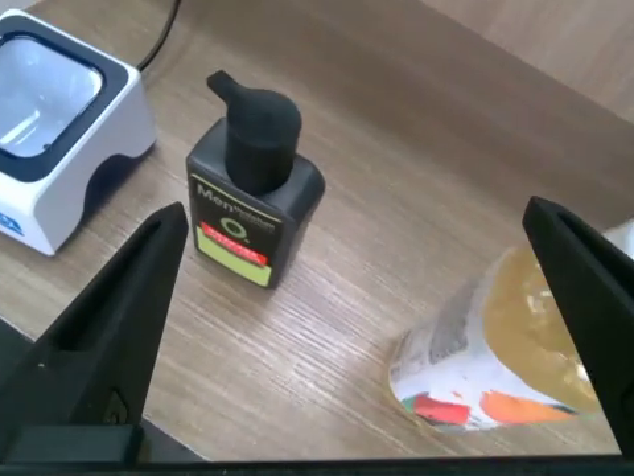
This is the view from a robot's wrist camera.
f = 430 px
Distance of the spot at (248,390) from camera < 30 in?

Yes

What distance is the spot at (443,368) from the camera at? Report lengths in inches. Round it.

9 in

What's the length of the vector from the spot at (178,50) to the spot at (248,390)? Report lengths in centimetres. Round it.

29 cm

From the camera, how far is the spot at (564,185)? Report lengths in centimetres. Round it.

41 cm

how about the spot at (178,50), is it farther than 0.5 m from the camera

No

